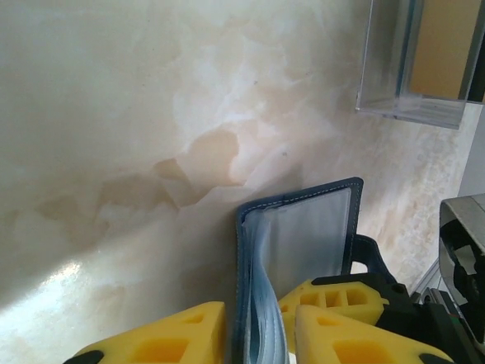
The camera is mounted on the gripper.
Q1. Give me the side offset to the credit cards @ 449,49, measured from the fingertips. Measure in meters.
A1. Right by 0.094 meters

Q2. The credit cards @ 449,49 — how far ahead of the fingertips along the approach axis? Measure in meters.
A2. 0.109 meters

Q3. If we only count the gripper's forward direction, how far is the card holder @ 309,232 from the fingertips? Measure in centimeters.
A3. 8.5 centimeters

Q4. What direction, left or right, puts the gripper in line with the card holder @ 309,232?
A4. Right

